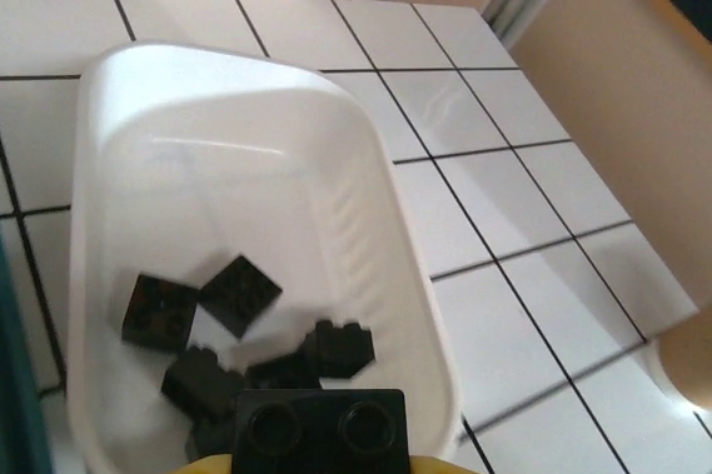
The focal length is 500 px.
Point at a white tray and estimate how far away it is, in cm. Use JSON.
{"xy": [213, 155], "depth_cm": 31.8}
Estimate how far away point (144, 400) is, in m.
0.23
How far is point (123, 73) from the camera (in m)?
0.25
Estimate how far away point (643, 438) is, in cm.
34.0
